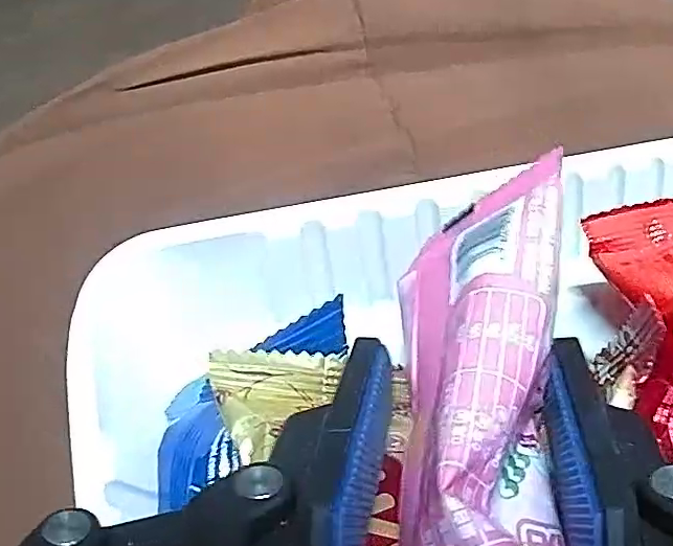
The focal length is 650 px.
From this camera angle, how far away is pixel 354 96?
245 millimetres

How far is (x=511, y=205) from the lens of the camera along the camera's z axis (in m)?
0.118

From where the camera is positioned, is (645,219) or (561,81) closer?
(645,219)

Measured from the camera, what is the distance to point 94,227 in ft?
0.714

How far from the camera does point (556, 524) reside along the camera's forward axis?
0.084 metres

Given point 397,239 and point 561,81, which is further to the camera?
point 561,81

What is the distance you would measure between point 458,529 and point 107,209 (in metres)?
0.178

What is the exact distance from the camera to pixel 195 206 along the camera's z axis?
22.1 centimetres

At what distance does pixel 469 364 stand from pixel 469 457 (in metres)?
0.016

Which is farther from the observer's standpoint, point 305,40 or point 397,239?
point 305,40

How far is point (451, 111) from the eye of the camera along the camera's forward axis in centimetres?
24.0

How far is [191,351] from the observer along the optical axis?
17.2 cm

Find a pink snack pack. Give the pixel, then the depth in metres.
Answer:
(494,393), 0.097 metres

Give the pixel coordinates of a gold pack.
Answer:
[263, 372]

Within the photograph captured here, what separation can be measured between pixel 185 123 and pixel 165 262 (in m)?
0.088

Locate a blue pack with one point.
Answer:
(200, 446)

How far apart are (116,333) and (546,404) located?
11.0 cm

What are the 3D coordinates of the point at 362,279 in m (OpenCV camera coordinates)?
(0.007, 0.002, 0.182)

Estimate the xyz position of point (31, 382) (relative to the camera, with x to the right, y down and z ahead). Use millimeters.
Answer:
(-95, 35, 185)

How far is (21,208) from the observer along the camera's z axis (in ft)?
0.739
